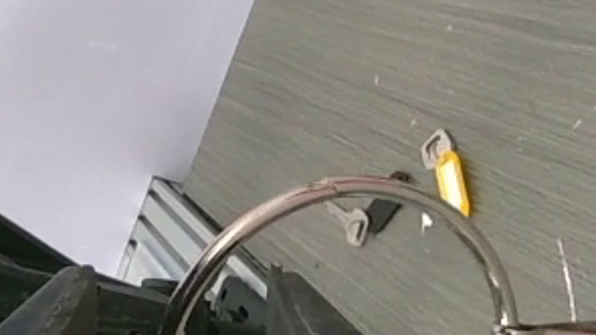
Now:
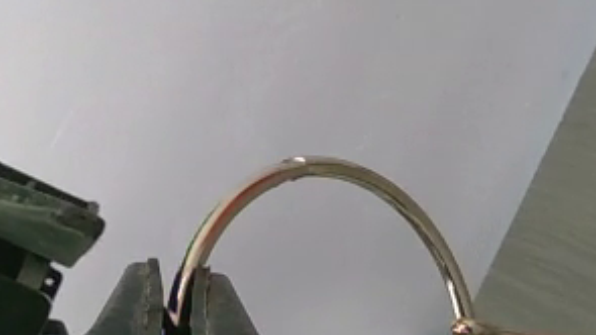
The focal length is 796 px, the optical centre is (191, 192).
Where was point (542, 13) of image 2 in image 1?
out of view
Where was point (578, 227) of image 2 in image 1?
[295, 46]
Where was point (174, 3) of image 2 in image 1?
out of view
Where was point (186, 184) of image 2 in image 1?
out of view
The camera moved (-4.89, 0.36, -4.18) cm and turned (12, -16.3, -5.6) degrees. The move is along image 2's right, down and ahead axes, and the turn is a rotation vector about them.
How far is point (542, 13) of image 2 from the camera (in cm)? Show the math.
In image 1: out of view, so can't triangulate
Depth by eye ~ 79.9 cm
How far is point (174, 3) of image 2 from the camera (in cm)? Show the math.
In image 1: out of view, so can't triangulate
Depth by eye ~ 76.7 cm
